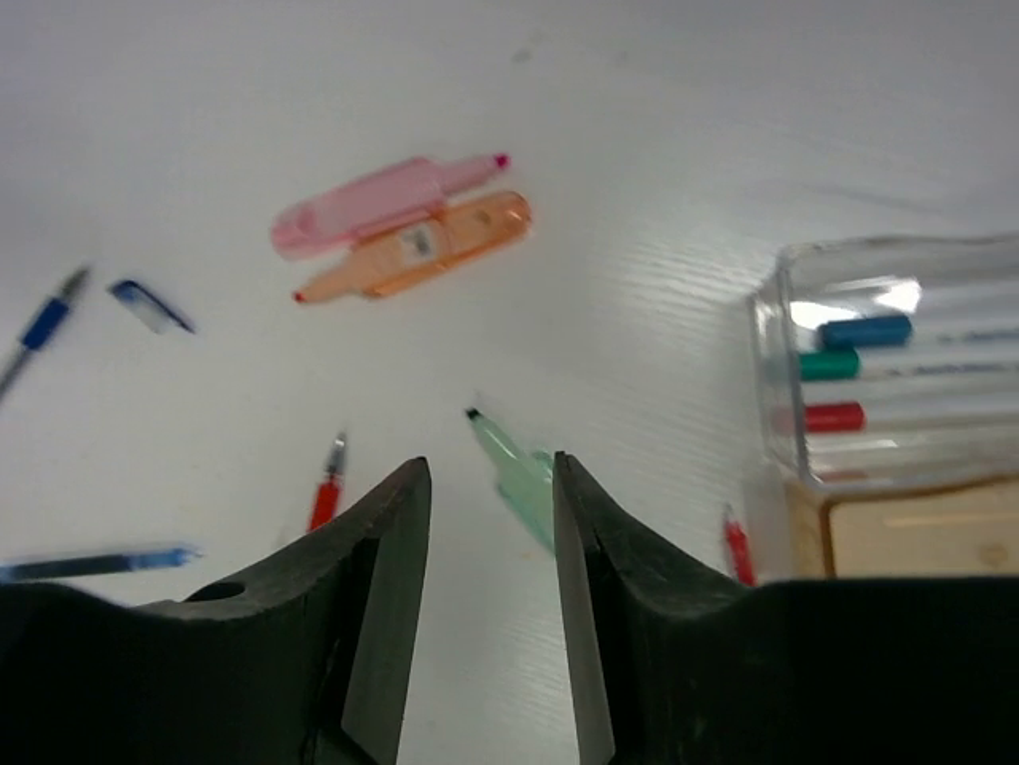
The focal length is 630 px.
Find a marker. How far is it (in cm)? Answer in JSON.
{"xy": [981, 357], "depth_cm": 24.8}
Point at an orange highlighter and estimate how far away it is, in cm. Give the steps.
Location: (402, 258)
Edge pixels: (297, 299), (528, 209)
Size in the image = sqrt((528 - 297)**2 + (299 - 209)**2) = 248 px
True size ~ 11.6 cm
Distance = focal length * true size / size in the image = 630 * 11.6 / 248 = 29.5 cm
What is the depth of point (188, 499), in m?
0.313
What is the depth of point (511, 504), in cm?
28.3
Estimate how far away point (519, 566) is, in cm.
28.3
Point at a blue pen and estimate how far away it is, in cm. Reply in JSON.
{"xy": [54, 309], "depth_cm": 32.2}
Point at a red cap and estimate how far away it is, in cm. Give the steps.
Location: (825, 418)
Edge pixels: (805, 420), (864, 415)
Size in the image = sqrt((864 - 805)**2 + (420 - 415)**2) = 59 px
True size ~ 2.3 cm
Distance = focal length * true size / size in the image = 630 * 2.3 / 59 = 24.6 cm
